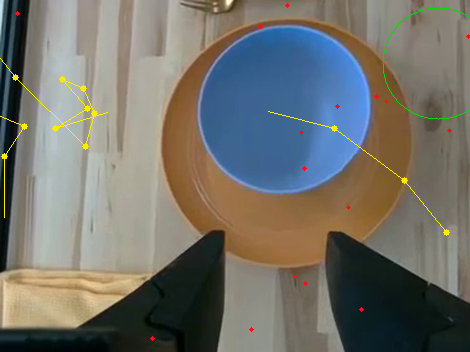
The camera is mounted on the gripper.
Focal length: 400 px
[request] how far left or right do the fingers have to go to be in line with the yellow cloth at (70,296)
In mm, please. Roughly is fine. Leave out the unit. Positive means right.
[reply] -202
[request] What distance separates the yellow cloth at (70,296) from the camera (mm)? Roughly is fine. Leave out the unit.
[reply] 434
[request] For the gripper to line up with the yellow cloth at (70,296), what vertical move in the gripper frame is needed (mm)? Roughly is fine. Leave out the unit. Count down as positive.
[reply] 209
